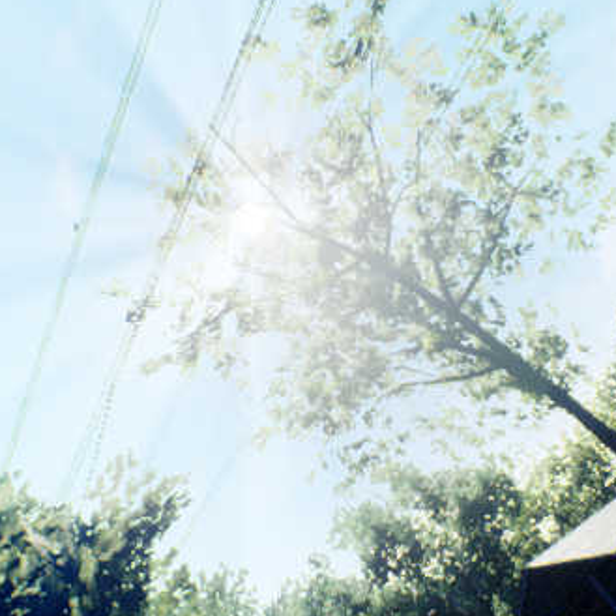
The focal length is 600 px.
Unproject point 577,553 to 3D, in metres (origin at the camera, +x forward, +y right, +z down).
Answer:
(28.00, 13.05, 11.67)

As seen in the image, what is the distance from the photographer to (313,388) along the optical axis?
22.8 metres

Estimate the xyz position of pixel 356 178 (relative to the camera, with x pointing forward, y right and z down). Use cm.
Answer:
(2035, 177, -446)

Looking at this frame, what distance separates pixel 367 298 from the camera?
21.0 m

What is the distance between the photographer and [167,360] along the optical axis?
2380 cm

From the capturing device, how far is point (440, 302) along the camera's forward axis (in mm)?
21028

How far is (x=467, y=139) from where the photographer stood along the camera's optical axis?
72.7 ft

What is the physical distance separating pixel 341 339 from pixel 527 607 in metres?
19.3

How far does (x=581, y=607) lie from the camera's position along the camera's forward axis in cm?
3514

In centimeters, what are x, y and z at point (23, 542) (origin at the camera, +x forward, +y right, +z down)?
(482, -219, 181)

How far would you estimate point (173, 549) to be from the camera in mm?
3884

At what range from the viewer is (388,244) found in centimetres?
2073

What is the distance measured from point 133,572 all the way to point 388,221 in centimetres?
1663

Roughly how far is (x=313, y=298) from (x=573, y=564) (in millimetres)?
20080

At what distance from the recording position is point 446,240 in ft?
61.9
